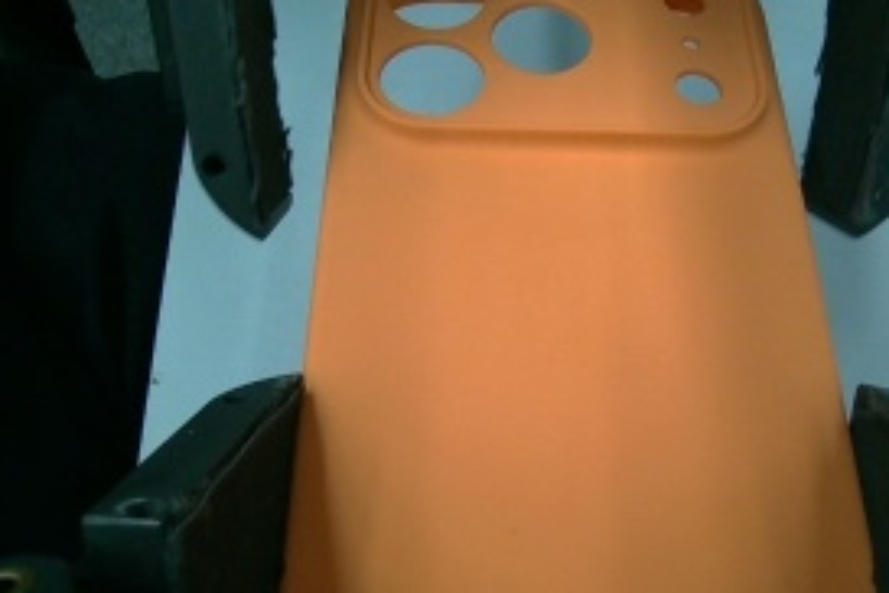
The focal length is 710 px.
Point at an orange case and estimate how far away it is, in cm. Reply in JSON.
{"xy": [578, 584], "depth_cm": 8.0}
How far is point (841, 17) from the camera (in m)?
0.115
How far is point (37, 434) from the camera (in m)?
0.278
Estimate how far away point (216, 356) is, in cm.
20.0
